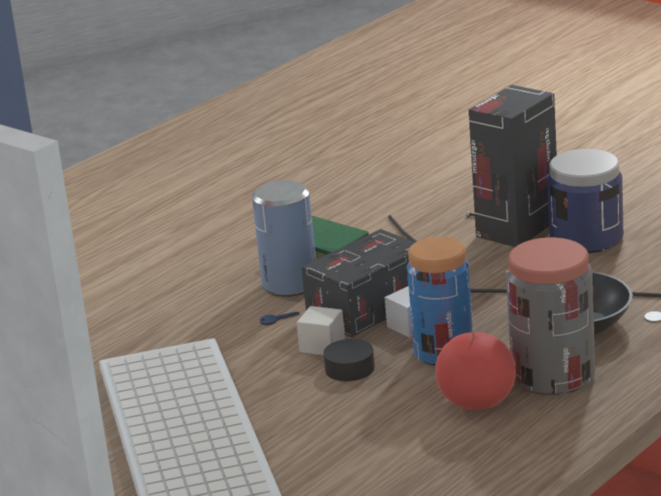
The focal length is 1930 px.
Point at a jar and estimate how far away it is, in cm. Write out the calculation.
Location: (551, 316)
Edge pixels: (547, 238), (553, 394)
Apparent span = √((553 - 547)² + (394 - 238)²) = 156 px
Real span ≈ 16.0 cm
Depth = focal length · real span / apparent span = 1930 · 16.0 / 156 = 197.9 cm
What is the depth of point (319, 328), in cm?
208.5
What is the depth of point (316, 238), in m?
2.281
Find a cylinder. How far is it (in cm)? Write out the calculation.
Location: (349, 360)
Edge pixels: (324, 362), (373, 357)
Apparent span = √((373 - 324)² + (362 - 357)²) = 49 px
Real span ≈ 5.3 cm
Depth = focal length · real span / apparent span = 1930 · 5.3 / 49 = 208.8 cm
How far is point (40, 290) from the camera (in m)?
1.252
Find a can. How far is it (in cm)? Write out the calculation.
Location: (283, 236)
Edge pixels: (279, 180), (290, 296)
Apparent span = √((290 - 279)² + (296 - 180)²) = 117 px
Real span ≈ 13.4 cm
Depth = focal length · real span / apparent span = 1930 · 13.4 / 117 = 221.0 cm
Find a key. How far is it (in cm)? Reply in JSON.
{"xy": [273, 318], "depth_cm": 218.0}
